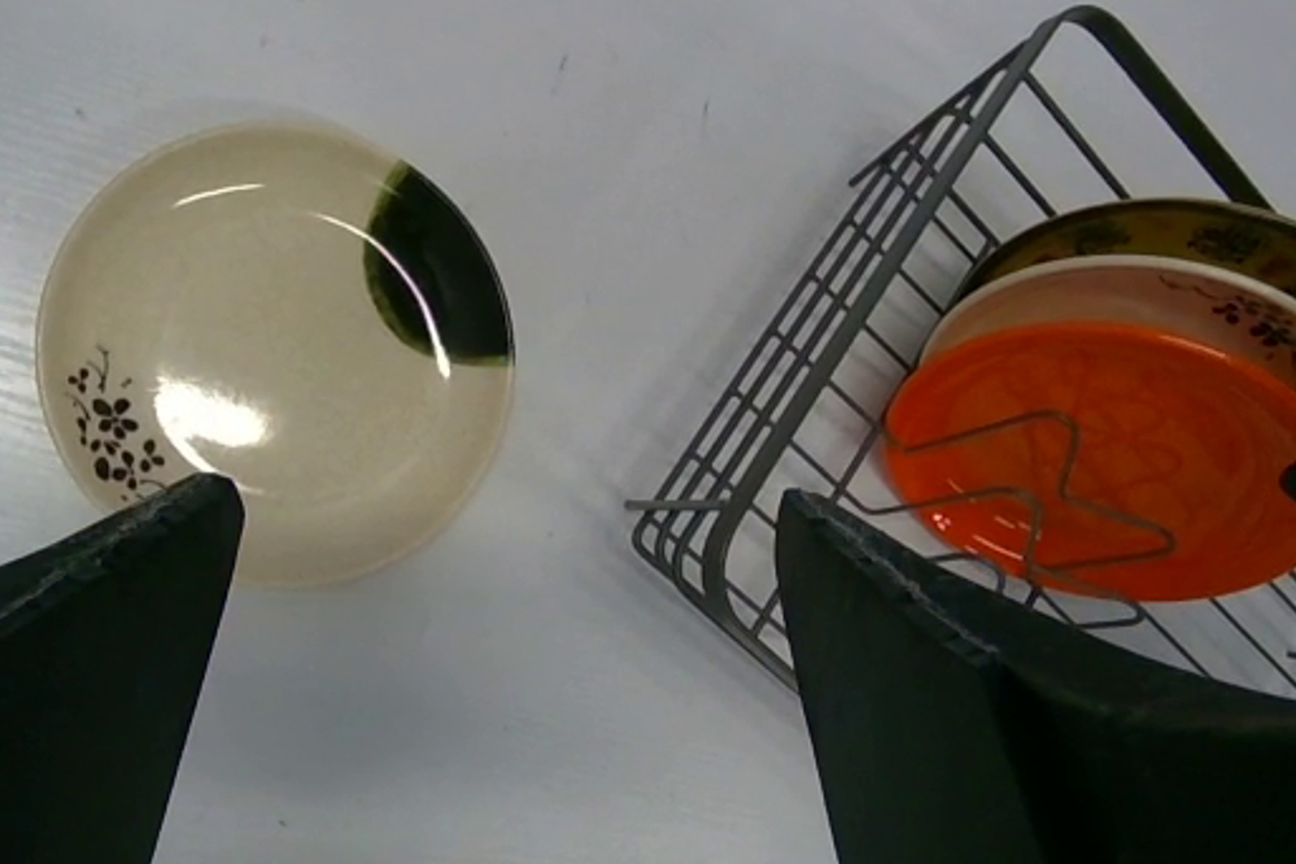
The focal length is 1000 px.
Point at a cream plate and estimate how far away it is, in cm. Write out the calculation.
Pixel: (274, 312)
Edge pixels: (72, 234), (489, 462)
Span in pixels = sqrt((489 - 72)^2 + (462 - 234)^2) = 475 px
Physical span: about 15.2 cm
Distance = focal length * physical span / span in pixels = 1000 * 15.2 / 475 = 32.0 cm
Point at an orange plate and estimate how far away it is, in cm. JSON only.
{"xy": [1188, 435], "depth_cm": 33.4}
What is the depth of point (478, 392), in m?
0.351
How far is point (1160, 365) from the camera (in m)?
0.324
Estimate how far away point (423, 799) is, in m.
0.339
